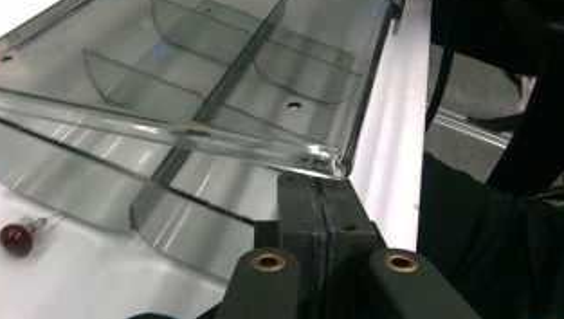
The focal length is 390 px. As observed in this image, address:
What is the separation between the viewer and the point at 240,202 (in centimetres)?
16.9

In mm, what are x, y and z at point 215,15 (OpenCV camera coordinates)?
(-43, -93, 256)

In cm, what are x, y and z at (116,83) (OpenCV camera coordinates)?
(-8.2, -3.7, 19.3)

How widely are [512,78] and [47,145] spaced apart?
5.788ft

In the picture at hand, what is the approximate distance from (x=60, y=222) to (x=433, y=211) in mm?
258

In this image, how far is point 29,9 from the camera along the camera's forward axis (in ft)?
0.734

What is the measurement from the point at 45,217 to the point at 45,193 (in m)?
0.012

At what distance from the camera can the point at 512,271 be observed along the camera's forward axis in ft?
0.876

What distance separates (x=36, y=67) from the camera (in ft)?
0.477

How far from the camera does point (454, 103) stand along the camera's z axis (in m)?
1.346

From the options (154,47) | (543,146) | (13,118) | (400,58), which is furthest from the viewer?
(543,146)

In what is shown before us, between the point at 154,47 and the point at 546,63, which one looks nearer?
the point at 154,47

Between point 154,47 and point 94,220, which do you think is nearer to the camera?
point 94,220

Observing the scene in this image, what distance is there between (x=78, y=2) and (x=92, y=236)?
0.095 m

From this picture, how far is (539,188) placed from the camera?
0.457 metres

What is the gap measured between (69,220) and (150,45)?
0.115m

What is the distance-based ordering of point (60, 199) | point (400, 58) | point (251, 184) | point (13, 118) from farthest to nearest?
point (400, 58)
point (251, 184)
point (60, 199)
point (13, 118)

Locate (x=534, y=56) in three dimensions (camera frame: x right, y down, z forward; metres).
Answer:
(0.784, -0.319, 1.233)

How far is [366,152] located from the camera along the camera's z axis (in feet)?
0.688

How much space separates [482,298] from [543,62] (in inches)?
9.41

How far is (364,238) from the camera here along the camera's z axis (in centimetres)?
7.4

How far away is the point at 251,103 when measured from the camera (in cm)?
21.1

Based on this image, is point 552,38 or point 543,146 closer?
point 552,38
